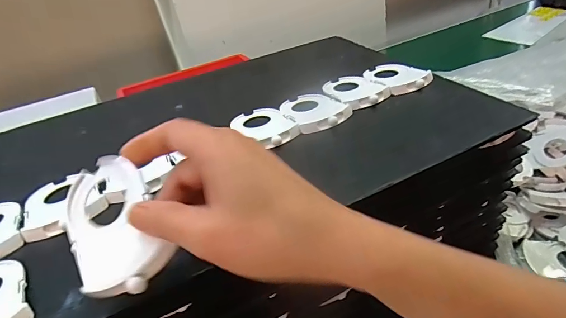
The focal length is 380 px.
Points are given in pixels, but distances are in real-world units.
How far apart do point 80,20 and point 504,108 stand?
1.63m

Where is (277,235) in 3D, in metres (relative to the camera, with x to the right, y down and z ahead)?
(-0.002, 0.036, 0.176)

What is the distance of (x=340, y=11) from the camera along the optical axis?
0.97m

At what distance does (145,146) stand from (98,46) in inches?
64.59

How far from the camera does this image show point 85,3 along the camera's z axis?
4.916 ft

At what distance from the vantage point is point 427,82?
0.40m

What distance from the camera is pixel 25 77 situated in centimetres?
168.8

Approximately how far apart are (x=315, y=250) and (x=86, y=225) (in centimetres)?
14.8

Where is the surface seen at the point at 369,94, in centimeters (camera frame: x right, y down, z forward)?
(9.2, -6.8, 38.8)

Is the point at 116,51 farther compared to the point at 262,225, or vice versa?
the point at 116,51

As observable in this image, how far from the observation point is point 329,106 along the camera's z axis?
1.260ft

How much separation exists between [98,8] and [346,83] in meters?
1.43

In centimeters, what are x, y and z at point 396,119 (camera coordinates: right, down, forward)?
(11.5, -3.9, 36.8)

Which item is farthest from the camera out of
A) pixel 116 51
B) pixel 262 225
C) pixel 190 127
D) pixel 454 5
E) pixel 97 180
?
pixel 454 5

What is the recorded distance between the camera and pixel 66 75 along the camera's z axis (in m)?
1.70

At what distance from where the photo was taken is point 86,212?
242 mm

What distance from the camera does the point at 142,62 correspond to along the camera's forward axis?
1729mm

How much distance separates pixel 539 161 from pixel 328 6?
672mm

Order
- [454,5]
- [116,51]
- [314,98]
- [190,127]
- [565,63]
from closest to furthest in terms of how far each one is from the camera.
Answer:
[190,127] < [314,98] < [565,63] < [116,51] < [454,5]

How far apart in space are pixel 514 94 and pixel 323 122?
0.32 meters

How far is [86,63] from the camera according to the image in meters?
1.69

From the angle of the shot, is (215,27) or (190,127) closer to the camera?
(190,127)

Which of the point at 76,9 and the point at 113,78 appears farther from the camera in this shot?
the point at 113,78
